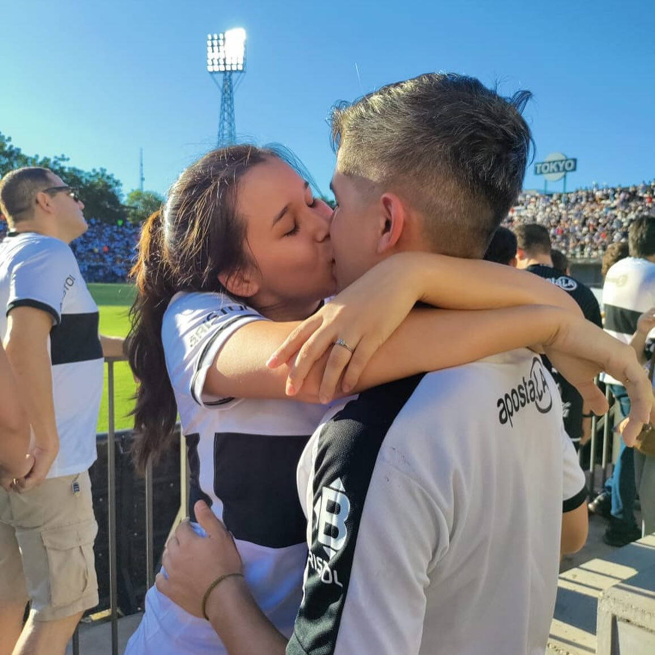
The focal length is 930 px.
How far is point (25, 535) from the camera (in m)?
2.297
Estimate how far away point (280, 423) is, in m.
1.200
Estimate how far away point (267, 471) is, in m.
1.188
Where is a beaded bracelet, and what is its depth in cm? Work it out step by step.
Location: (211, 589)
Endpoints: (202, 615), (228, 573)
Apparent span = √((228 - 202)² + (615 - 573)²) = 49 px
Physical span ≈ 6.2 cm
Distance from the camera = focal length · physical span / apparent span = 930 · 6.2 / 49 = 117.7 cm
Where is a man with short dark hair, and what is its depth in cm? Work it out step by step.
Location: (585, 299)
Endpoints: (537, 225), (587, 441)
Apparent span = √((587 - 537)² + (441 - 225)²) = 222 px
Physical span ≈ 75.1 cm
Distance from the camera = focal length · physical span / apparent span = 930 · 75.1 / 222 = 314.6 cm
